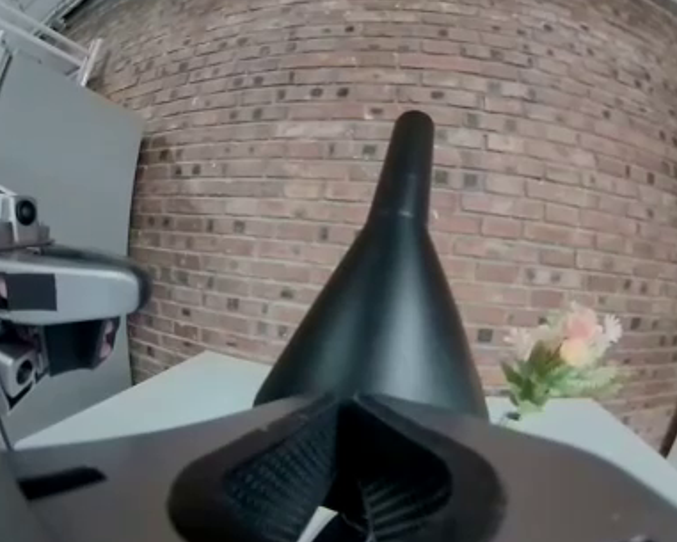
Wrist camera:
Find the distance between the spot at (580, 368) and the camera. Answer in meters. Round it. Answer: about 0.27 m
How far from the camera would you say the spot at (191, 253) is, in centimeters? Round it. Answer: about 81 cm
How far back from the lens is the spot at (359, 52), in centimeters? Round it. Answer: about 66 cm
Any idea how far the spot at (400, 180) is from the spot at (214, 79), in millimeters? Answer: about 943 mm
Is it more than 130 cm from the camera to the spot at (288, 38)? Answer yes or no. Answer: no
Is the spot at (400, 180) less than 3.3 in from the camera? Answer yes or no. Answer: no
